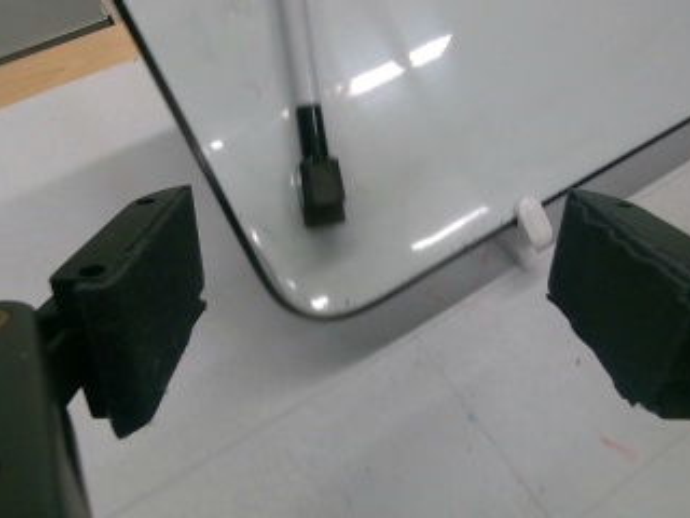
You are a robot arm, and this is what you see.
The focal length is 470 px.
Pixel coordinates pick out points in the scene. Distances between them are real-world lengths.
**Between the point at (205, 475) and the point at (389, 100), what's the distance? Round it.**
About 7 inches apart.

**The point at (221, 158) and the point at (492, 242): which is further from the camera?**
The point at (492, 242), by depth.

**Find the depth of the point at (205, 475). Round it.**
Maybe 7 inches.

**How far away from the viewer does the point at (253, 63) sit? Round it.**
I'd say 7 inches.

**Distance of the point at (529, 113) from the lens? Round it.**
8 inches.

**camera to the point at (389, 100) distance pls
Round it.**
That's 7 inches.

**Tell me the distance from the viewpoint to the point at (514, 450). Round it.**
It's about 7 inches away.

